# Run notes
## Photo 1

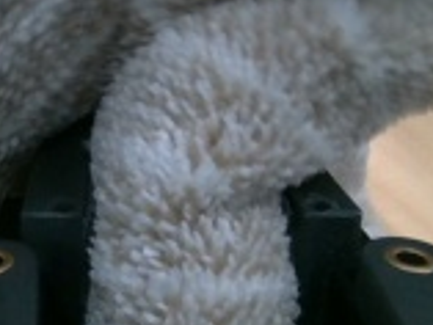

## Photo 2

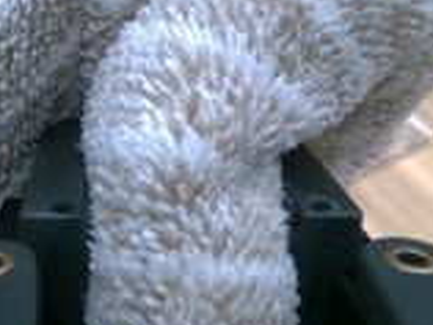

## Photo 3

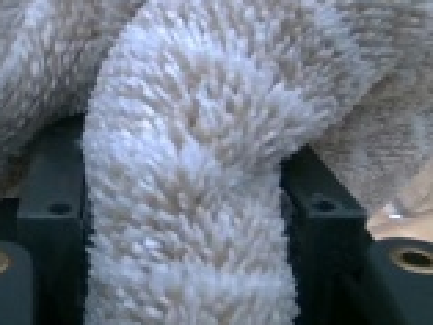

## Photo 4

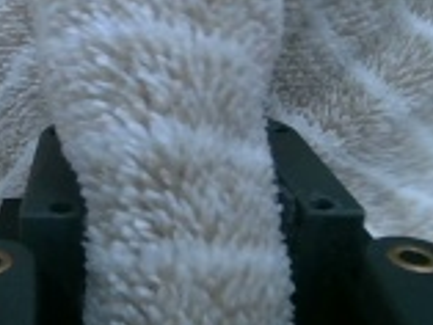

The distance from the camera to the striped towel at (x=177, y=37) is 7.4 centimeters.
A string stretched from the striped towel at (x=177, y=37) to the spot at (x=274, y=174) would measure 2.3 centimeters.
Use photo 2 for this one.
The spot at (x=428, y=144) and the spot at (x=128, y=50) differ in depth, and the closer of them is the spot at (x=128, y=50).
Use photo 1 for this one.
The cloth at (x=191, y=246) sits 7.2 centimeters from the camera.
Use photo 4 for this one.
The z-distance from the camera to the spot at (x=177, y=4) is 7.4 centimeters.
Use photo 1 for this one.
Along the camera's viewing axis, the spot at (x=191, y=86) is 7.4 centimeters out.
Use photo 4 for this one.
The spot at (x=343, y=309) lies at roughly 7.9 centimeters from the camera.
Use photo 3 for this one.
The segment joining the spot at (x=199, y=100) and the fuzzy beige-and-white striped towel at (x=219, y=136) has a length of 0.5 centimeters.
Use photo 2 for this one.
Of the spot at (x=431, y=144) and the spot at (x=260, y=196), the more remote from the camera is the spot at (x=431, y=144).
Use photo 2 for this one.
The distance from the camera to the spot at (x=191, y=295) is 7.0 centimeters.
